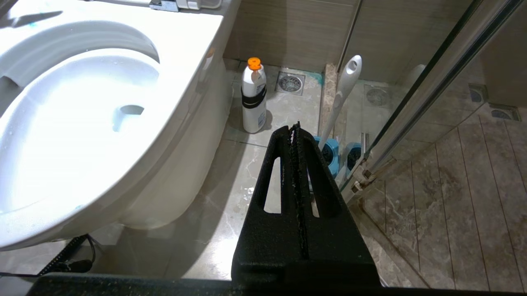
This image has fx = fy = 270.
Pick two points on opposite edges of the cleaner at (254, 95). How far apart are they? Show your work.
True size: about 6.5 cm
Edges: (241, 95), (265, 95)
Size in pixels = 265 - 241 = 24 px
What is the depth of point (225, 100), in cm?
84.1
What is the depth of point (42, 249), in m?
0.663
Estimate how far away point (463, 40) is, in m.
0.233
